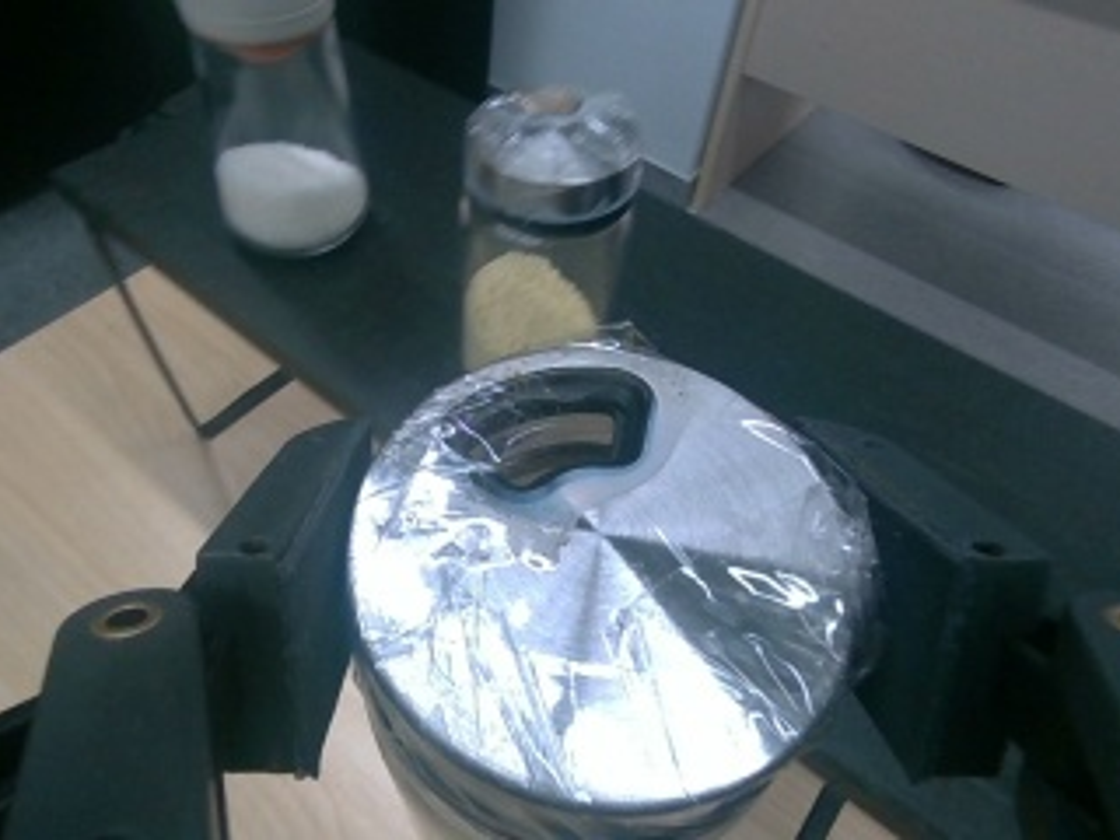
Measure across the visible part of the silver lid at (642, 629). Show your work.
True size ≈ 5.3 cm
Edges: (385, 450), (801, 741)
Size in pixels = √((801 − 385)² + (741 − 450)²) = 508 px
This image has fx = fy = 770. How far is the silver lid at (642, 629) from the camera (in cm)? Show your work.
Depth = focal length × true size ÷ size in pixels = 770 × 5.3 ÷ 508 = 8.0 cm
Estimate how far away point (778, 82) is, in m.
1.57
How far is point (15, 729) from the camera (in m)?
0.06
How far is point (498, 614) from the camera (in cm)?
7.7
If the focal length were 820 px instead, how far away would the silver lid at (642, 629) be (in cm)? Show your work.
Depth = focal length × true size ÷ size in pixels = 820 × 5.3 ÷ 508 = 8.6 cm
